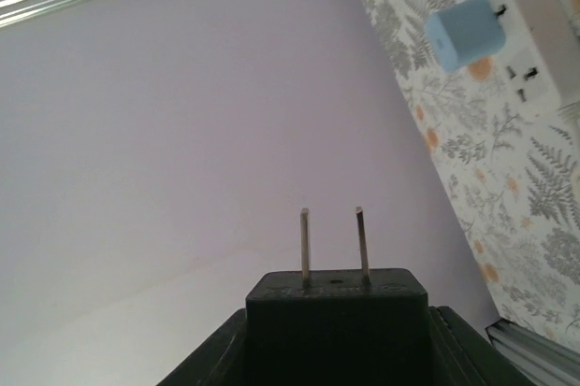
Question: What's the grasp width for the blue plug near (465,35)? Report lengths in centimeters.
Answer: 4.9

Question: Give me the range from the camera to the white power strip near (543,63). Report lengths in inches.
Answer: 10.5

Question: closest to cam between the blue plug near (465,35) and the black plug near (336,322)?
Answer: black plug

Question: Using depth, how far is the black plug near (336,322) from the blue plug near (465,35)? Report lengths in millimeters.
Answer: 262

